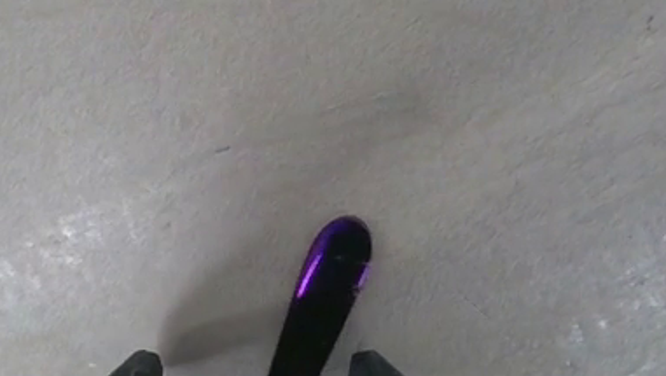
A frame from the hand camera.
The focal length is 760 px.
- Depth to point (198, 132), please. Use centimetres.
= 14.1
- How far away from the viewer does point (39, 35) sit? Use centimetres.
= 13.8
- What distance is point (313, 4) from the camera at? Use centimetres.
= 13.7
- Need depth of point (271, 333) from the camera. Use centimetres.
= 14.9
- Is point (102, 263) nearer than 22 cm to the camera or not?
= yes
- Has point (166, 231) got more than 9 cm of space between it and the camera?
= yes
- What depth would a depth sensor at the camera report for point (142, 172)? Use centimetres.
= 14.3
